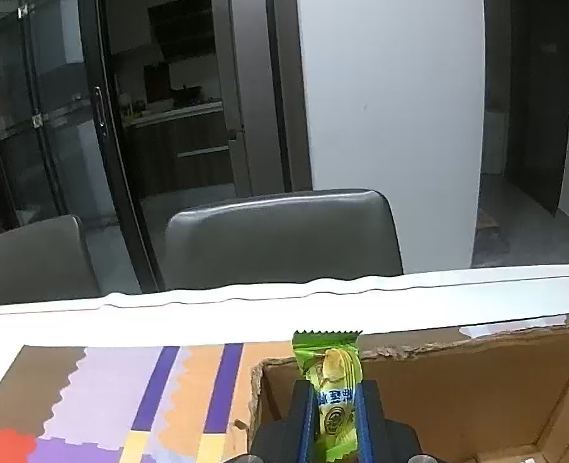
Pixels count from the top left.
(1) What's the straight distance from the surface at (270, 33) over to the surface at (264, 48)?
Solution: about 7.2 centimetres
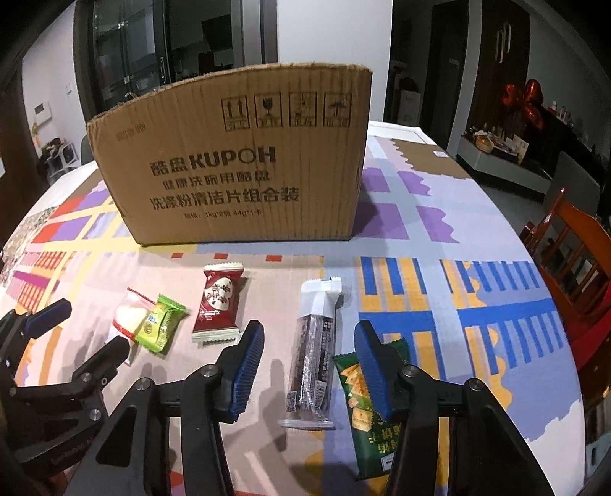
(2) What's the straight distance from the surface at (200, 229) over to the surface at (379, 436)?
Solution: about 21.6 centimetres
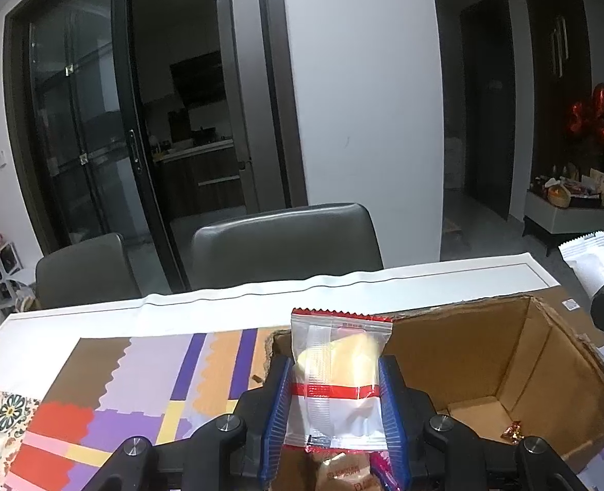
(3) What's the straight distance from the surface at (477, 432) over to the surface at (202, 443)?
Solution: about 30.7 centimetres
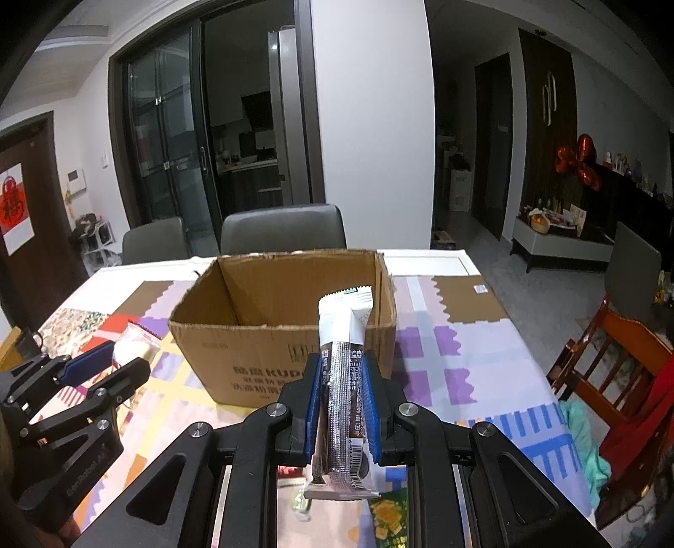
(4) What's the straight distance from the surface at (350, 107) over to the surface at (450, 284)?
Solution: about 107.0 centimetres
